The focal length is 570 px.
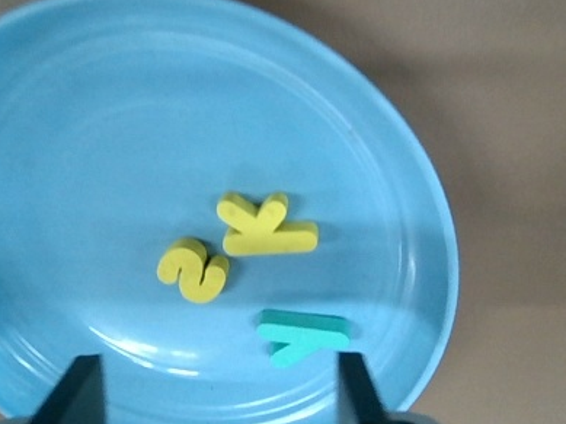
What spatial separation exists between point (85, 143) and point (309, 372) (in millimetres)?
122

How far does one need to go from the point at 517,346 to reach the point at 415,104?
104 mm

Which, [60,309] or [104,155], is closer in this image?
[104,155]

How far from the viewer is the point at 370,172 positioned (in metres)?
0.183

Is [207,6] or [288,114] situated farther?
[288,114]

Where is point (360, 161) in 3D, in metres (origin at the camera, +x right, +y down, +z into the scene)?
(0.025, -0.017, 0.182)

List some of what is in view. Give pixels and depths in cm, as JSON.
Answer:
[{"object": "blue plate", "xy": [18, 172], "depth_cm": 19.6}]

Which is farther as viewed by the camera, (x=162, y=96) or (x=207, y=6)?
(x=162, y=96)

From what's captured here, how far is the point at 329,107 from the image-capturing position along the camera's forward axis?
173mm

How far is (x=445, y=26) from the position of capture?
17.0cm

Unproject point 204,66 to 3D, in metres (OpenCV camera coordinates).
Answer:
(-0.025, -0.046, 0.174)

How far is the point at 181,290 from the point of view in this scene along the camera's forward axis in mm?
209

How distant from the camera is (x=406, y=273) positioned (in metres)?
0.196

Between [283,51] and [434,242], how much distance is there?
7.7 centimetres

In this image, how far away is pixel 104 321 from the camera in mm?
228

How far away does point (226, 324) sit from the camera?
22.3 centimetres

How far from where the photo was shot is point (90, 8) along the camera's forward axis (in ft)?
0.516

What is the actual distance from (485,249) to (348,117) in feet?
0.241
